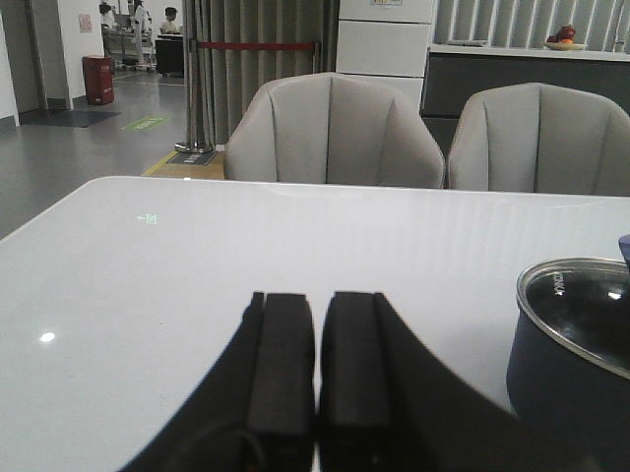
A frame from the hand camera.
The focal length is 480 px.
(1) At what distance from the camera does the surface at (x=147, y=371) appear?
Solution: 395 mm.
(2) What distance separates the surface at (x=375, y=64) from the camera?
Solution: 2631 mm.
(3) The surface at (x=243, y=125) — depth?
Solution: 1009 mm.
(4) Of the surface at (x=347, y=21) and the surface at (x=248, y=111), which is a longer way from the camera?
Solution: The surface at (x=347, y=21).
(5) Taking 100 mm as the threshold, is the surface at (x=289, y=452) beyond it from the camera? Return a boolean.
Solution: False
